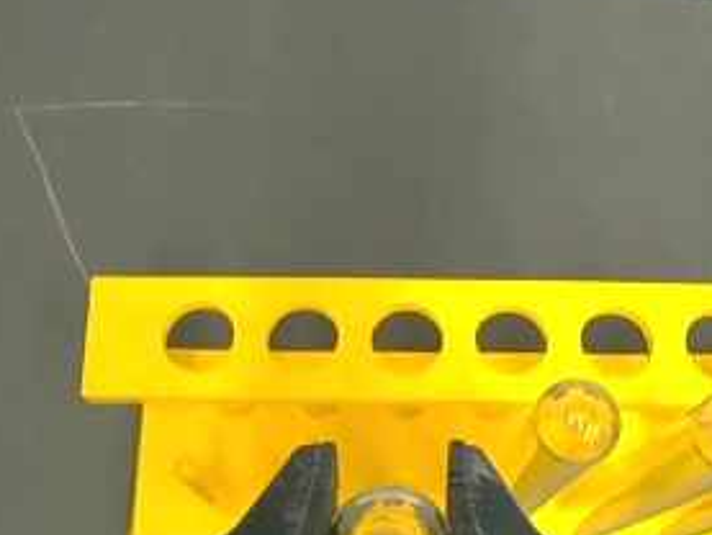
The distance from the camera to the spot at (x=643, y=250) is 16.1 inches.
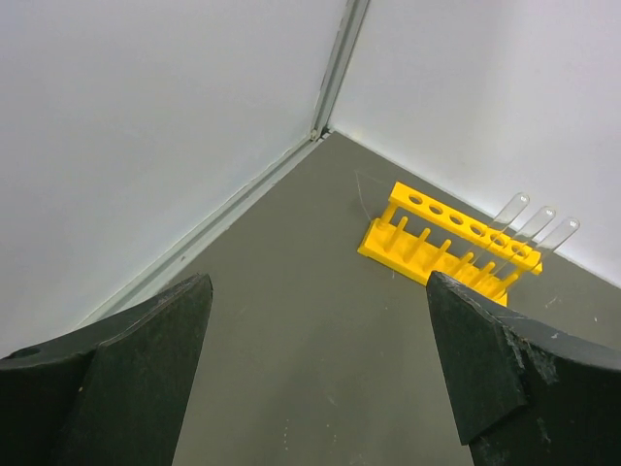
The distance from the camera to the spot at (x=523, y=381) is 3.1 inches.
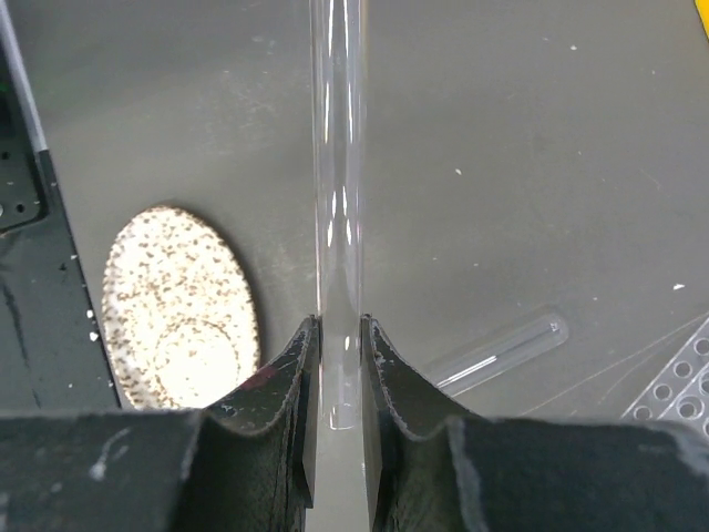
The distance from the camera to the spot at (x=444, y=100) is 11.3 inches.
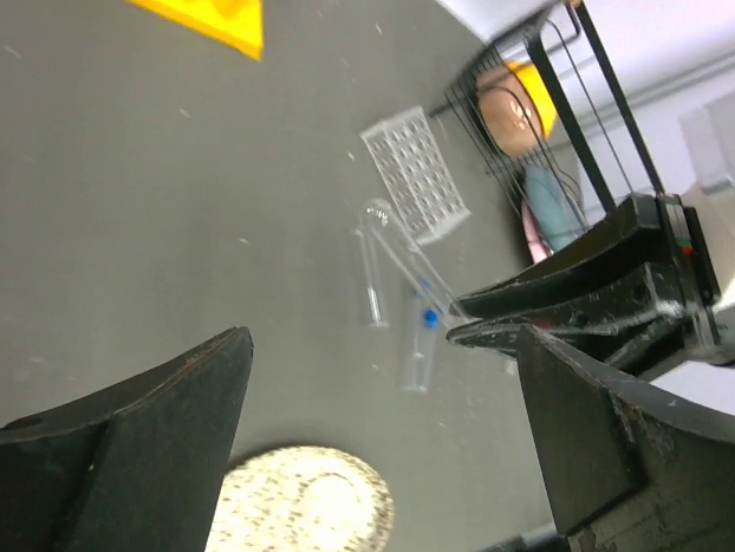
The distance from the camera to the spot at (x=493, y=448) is 21.3 inches.
